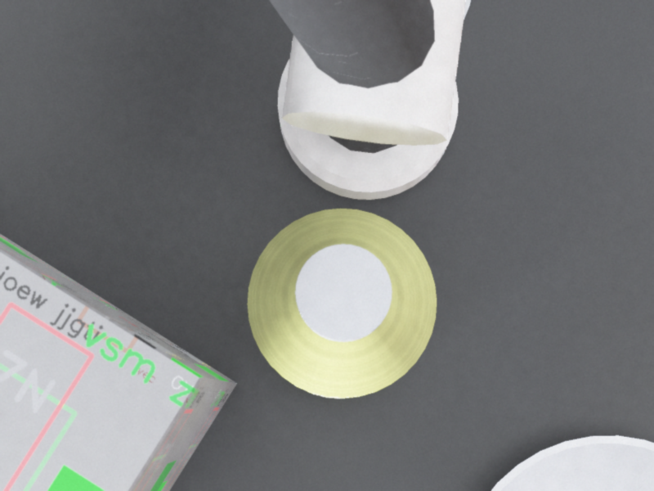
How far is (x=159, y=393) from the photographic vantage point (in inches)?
21.17

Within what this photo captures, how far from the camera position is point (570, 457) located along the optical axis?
725 millimetres

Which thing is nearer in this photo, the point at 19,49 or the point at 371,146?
the point at 371,146

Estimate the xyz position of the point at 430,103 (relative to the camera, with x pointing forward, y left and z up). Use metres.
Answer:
(0.579, -0.034, 0.046)

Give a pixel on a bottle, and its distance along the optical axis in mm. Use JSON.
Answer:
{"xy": [342, 303], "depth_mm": 553}

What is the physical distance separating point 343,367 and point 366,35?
5.24 inches

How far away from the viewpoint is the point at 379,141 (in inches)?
24.47

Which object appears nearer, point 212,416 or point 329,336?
point 329,336

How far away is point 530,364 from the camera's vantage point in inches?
29.35

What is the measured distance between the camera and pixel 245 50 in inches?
29.81

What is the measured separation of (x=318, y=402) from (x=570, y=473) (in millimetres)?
108

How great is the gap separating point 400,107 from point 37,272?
0.127 m

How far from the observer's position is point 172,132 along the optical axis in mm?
754

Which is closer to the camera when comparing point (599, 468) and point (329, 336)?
point (329, 336)

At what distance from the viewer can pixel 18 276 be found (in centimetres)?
54.1

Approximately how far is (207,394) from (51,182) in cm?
18.4

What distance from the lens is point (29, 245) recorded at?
75.0 cm

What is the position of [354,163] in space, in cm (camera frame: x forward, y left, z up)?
(71.8, -1.1, 3.3)
